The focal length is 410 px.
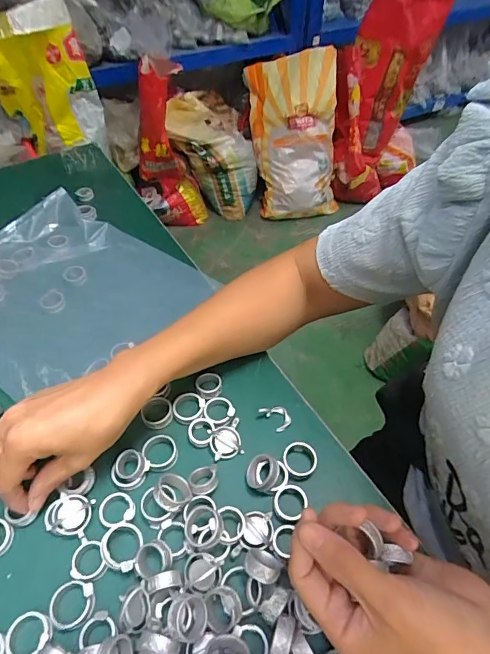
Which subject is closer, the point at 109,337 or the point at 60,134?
the point at 109,337

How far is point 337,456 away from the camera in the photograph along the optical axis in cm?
33.4

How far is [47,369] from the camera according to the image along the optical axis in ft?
1.271

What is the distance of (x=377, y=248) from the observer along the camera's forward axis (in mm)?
315

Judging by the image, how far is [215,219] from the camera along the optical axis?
1852 mm

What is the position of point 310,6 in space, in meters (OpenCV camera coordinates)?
(0.269, -1.309, 1.669)

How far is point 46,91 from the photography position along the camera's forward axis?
134.8 centimetres

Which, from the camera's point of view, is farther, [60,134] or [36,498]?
[60,134]

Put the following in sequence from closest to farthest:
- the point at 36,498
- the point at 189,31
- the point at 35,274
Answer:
the point at 36,498
the point at 35,274
the point at 189,31

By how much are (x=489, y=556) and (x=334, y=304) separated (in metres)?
0.226

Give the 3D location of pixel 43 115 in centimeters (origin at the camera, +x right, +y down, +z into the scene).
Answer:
(-69.3, -72.6, 140.7)

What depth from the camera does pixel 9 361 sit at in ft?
1.300

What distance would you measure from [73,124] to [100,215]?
43.48 inches

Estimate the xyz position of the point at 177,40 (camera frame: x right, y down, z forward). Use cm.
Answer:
(-26.9, -114.6, 163.9)

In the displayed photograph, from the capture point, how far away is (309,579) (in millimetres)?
234

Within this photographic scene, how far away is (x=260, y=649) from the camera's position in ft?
0.824

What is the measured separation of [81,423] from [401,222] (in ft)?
0.856

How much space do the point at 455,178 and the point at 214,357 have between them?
220 millimetres

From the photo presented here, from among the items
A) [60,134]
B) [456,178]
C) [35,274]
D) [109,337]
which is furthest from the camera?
[60,134]

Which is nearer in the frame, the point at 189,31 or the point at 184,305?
the point at 184,305

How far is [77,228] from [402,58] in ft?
5.368

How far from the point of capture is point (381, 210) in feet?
1.038

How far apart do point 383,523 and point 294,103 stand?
1.654 m
